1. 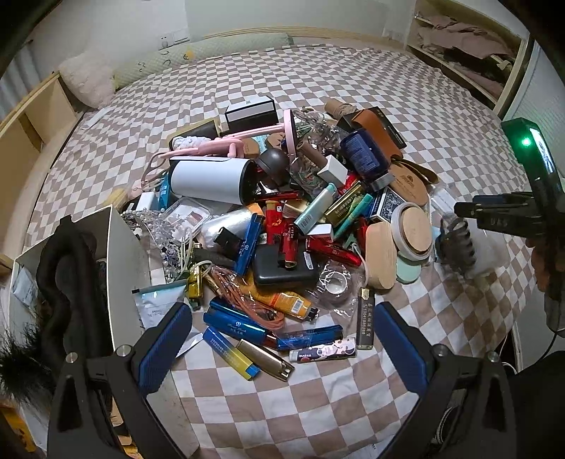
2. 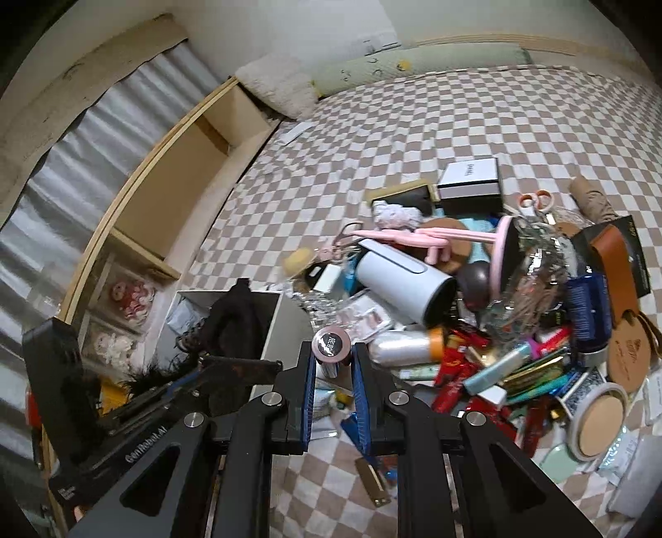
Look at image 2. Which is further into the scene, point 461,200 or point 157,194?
point 157,194
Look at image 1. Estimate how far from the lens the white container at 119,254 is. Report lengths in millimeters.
198 mm
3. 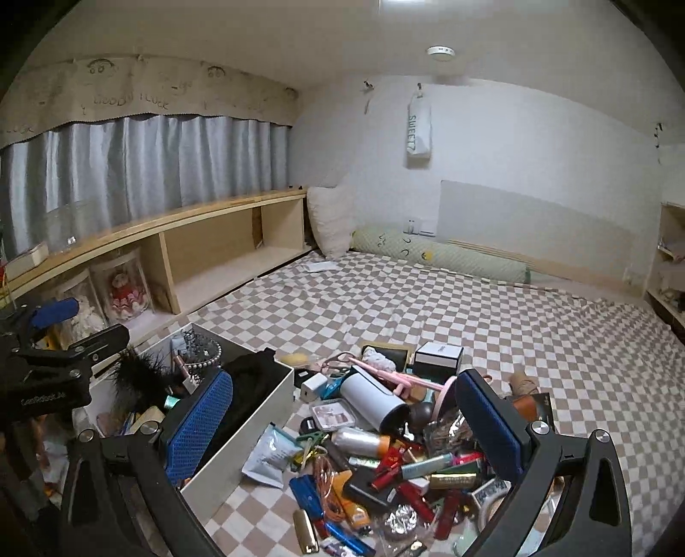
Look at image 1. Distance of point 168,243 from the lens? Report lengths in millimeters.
240 mm
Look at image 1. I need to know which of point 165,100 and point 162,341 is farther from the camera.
point 165,100
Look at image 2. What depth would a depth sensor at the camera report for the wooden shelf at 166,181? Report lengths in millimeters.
749 mm
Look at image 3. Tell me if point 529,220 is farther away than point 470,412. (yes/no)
yes
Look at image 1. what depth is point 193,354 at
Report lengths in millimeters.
230 mm
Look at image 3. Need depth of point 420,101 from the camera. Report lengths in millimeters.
964 mm
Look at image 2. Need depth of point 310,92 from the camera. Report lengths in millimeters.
806 mm
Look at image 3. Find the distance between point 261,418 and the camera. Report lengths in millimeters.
341 mm
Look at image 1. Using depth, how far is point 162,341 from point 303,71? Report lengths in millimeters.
823 mm
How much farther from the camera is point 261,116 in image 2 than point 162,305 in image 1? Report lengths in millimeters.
610 mm
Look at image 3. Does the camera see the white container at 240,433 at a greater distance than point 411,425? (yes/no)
no
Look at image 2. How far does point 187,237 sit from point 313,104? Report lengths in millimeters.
696 mm
